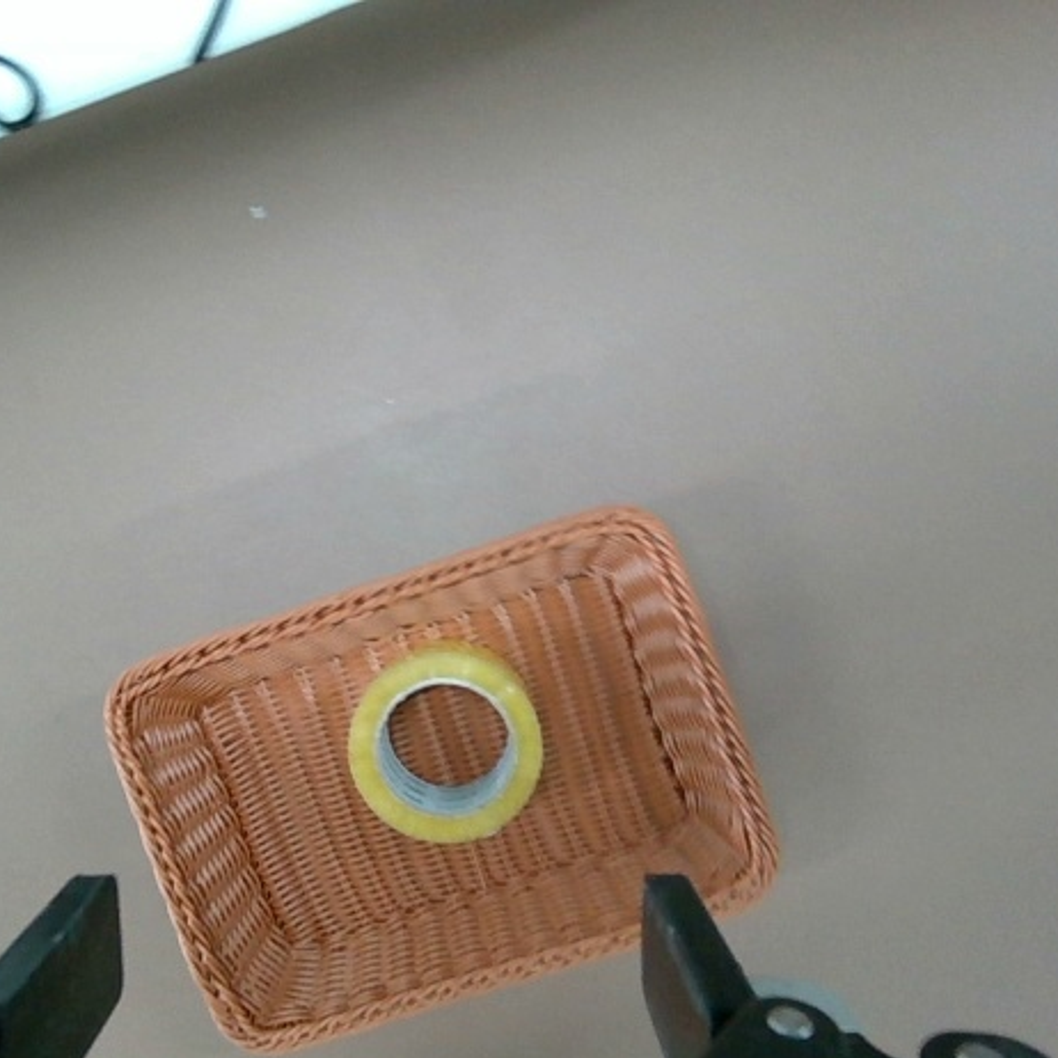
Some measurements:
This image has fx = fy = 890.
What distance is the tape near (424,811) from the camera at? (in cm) 51.8
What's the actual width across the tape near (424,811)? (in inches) 4.4
